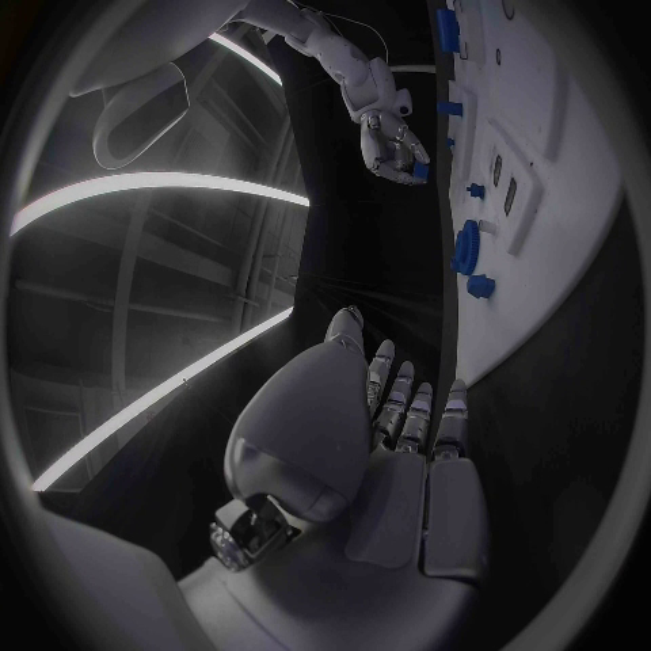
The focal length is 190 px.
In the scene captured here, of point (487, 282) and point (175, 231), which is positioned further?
point (175, 231)

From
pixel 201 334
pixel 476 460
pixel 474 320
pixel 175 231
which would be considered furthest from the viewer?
pixel 201 334

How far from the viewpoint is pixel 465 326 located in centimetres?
16.0

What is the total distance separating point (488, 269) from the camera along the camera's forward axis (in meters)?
0.114

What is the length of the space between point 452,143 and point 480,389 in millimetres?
252

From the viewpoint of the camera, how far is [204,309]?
1.999 m

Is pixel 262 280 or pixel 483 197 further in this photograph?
pixel 262 280

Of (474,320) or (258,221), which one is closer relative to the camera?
(474,320)

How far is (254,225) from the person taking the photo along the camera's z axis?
7.174 feet

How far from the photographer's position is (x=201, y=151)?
148.3 cm

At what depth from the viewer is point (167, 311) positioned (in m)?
1.522

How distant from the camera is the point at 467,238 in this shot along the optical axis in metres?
0.149

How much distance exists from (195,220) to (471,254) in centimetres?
243.2

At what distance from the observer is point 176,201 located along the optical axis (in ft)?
4.644

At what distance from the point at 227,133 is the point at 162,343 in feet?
7.303

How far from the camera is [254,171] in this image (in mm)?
2241

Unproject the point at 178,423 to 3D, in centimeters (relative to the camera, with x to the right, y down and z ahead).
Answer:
(-68.5, 35.3, 64.0)

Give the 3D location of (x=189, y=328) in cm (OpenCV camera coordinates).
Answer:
(-173.7, 1.7, 193.9)

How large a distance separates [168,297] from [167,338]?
1.347 feet

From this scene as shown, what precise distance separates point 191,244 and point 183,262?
0.269 meters

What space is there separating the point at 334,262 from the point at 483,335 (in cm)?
138.3

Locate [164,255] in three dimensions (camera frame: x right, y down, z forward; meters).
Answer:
(-1.605, -0.561, 1.350)

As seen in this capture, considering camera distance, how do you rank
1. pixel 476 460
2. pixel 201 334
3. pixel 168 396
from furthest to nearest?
pixel 201 334 → pixel 168 396 → pixel 476 460
